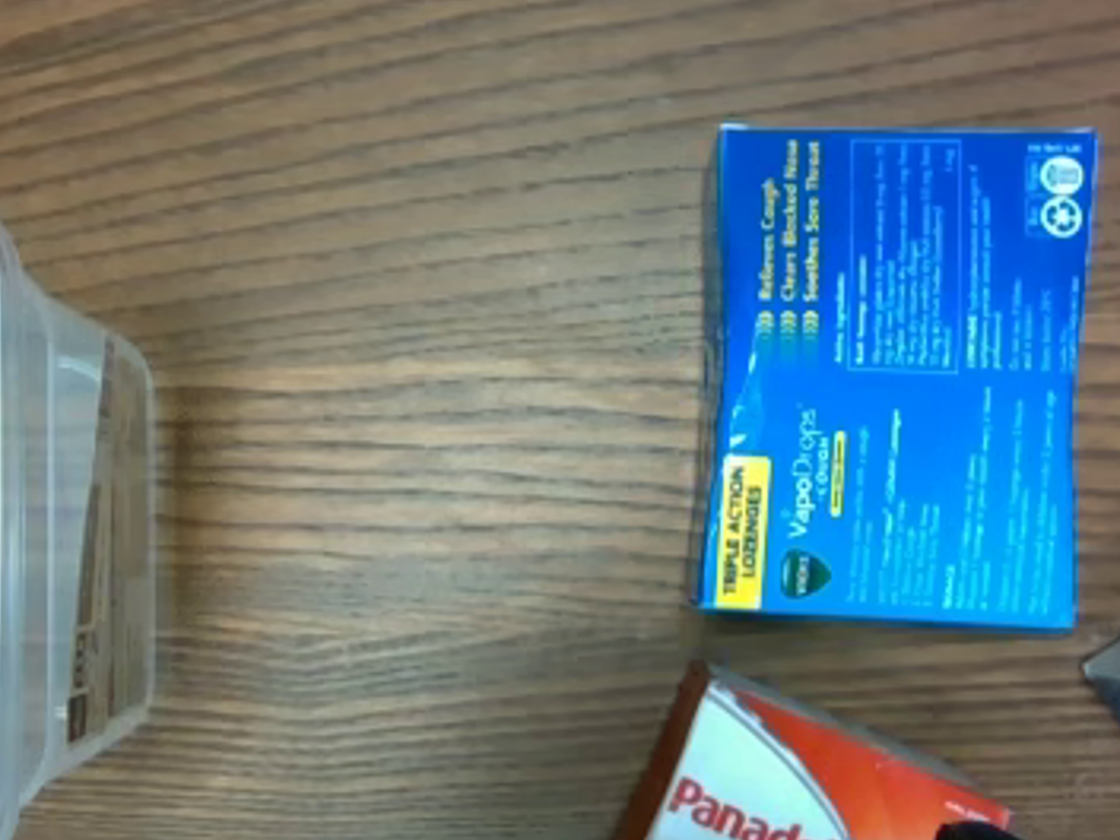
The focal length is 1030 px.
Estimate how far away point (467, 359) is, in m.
0.274
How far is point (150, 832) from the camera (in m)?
0.284
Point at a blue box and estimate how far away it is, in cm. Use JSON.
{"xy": [902, 236], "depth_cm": 23.0}
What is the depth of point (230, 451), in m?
0.283
